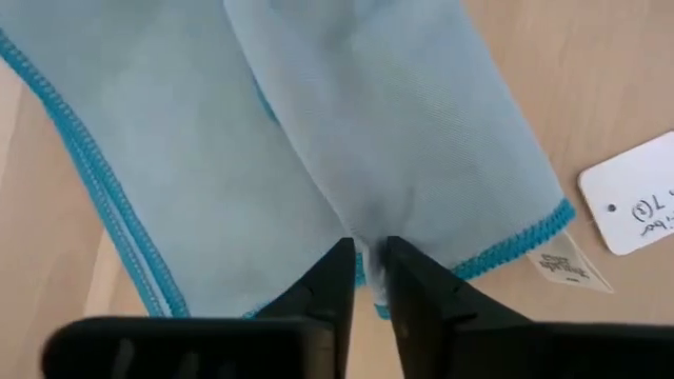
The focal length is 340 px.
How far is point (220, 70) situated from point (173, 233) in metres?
0.069

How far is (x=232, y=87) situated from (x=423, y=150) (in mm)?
78

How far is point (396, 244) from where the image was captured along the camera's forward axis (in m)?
0.098

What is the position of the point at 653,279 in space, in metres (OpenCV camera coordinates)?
(0.119, 0.033, 0.129)

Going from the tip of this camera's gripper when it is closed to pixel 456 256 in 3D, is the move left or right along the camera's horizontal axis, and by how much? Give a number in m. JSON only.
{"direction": "right", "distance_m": 0.030}

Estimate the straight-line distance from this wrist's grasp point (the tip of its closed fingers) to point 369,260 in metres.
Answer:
0.012

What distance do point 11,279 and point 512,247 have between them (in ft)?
0.664

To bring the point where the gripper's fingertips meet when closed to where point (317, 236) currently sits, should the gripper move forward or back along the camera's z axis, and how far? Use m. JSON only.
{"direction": "forward", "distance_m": 0.025}

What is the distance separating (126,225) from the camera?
141mm

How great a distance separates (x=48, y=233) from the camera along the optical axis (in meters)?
0.144

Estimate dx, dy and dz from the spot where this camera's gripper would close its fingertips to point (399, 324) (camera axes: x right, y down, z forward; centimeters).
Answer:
(0.5, 1.5, -2.2)

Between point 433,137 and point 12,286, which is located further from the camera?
point 12,286

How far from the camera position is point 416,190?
121 millimetres

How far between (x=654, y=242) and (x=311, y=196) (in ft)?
0.433

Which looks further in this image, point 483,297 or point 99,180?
point 99,180

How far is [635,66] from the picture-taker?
0.417ft

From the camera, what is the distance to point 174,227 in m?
0.141

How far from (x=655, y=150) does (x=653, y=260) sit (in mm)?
42

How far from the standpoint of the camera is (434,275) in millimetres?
77

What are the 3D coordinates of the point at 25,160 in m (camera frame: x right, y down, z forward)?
(-0.134, -0.014, 0.143)

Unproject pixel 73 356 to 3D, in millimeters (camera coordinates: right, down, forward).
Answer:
(-28, 17, 35)

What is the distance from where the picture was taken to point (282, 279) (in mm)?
139

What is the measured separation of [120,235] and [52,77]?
2.81 inches

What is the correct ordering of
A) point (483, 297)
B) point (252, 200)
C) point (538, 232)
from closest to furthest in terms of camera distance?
point (483, 297) → point (538, 232) → point (252, 200)

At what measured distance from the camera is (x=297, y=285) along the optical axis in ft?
0.233

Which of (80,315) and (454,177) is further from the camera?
(80,315)

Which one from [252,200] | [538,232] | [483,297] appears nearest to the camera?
[483,297]
